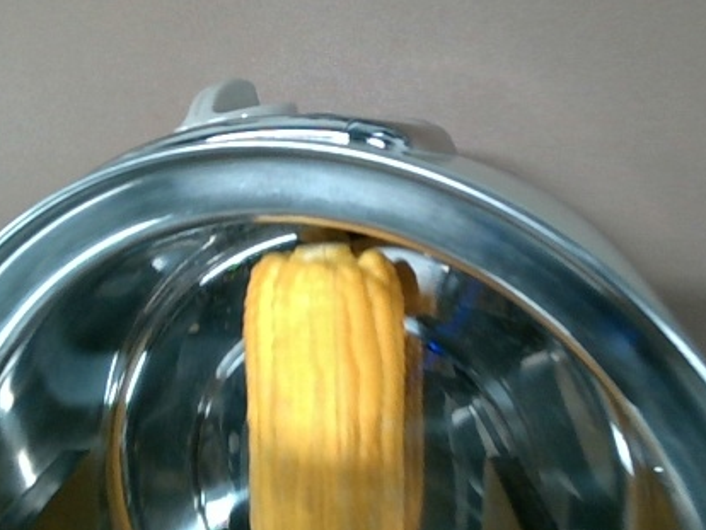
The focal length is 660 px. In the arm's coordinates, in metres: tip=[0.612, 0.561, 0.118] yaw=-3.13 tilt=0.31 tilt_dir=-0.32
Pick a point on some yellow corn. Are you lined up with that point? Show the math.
Yellow corn: pixel (328, 416)
Going straight down, the gripper lands at: (299, 468)
Error right in the picture ~ 0.008 m
Error up in the picture ~ 0.014 m
Picture right, in the arm's axes = (cos(yaw), sin(yaw)) = (cos(-3.13), sin(-3.13)) = (-1.000, -0.012)
Picture up, in the arm's axes = (-sin(yaw), cos(yaw)) = (0.012, -1.000)
Move = error right * picture right + error up * picture up = 0.008 * (-1.000, -0.012) + 0.014 * (0.012, -1.000) = (-0.008, -0.014) m
Target = tip + move = (0.612, 0.561) + (-0.008, -0.014) = (0.604, 0.547) m
Distance to move = sqrt((-0.008)**2 + (-0.014)**2) = 0.016 m
Lined up (within 0.02 m)? 0.016 < 0.02, so yes
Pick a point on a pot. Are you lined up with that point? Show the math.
Pot: pixel (302, 167)
Going straight down, the gripper lands at: (299, 468)
Error right in the picture ~ 0.009 m
Error up in the picture ~ 0.074 m
Picture right, in the arm's axes = (cos(yaw), sin(yaw)) = (cos(-3.13), sin(-3.13)) = (-1.000, -0.012)
Picture up, in the arm's axes = (-sin(yaw), cos(yaw)) = (0.012, -1.000)
Move = error right * picture right + error up * picture up = 0.009 * (-1.000, -0.012) + 0.074 * (0.012, -1.000) = (-0.008, -0.074) m
Target = tip + move = (0.612, 0.561) + (-0.008, -0.074) = (0.604, 0.487) m
Distance to move = sqrt((-0.008)**2 + (-0.074)**2) = 0.074 m
Lined up (within 0.02 m)? 0.074 >= 0.02, so no
